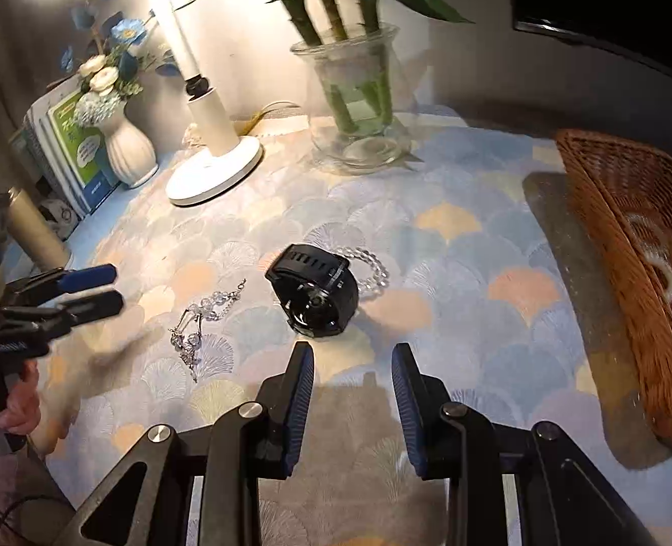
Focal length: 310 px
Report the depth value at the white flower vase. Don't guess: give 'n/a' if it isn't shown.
roughly 18 inches

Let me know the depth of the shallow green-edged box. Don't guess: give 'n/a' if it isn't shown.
n/a

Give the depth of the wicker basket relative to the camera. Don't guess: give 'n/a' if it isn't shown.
roughly 6 inches

